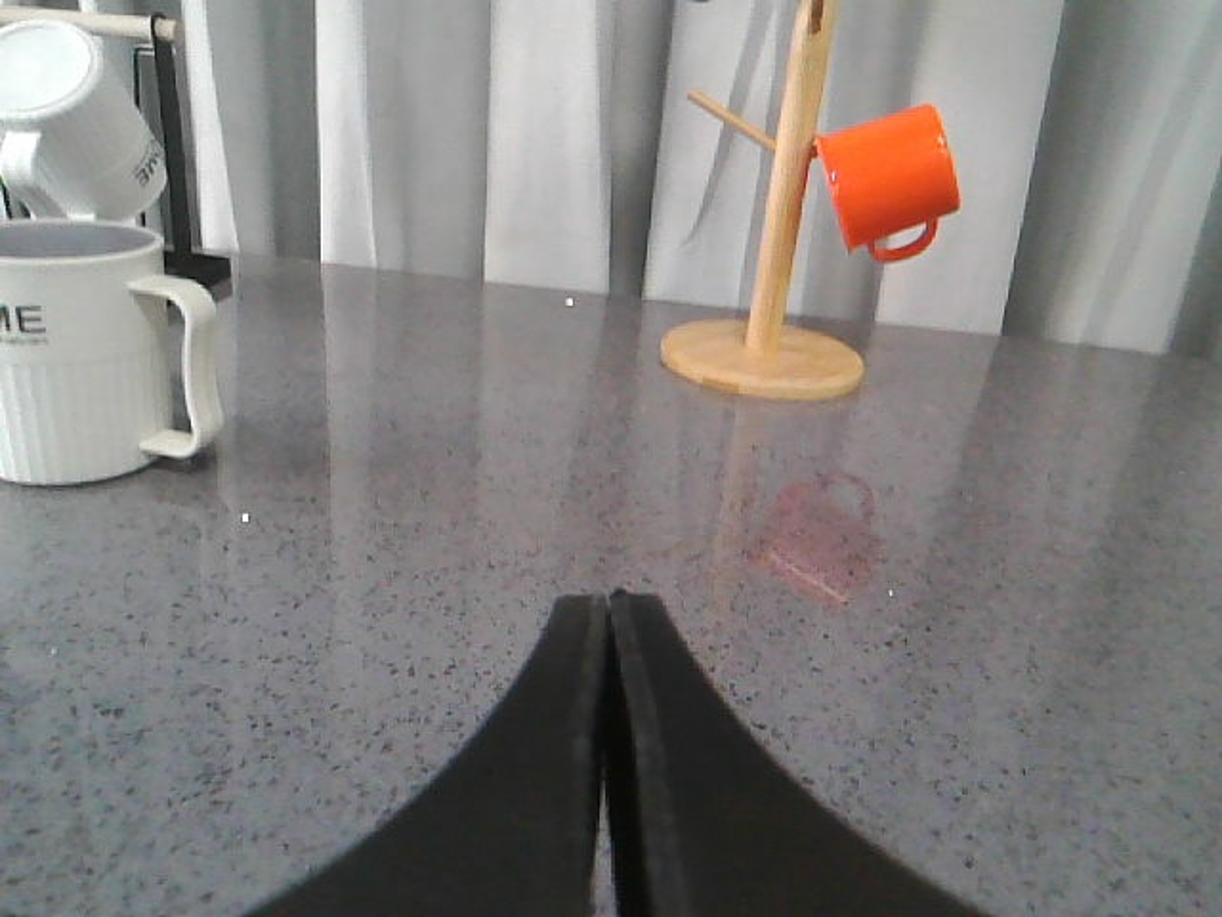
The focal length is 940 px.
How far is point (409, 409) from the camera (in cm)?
50.2
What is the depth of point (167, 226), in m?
0.65
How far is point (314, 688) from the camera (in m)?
0.29
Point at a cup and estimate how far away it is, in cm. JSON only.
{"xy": [86, 291], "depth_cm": 36.3}
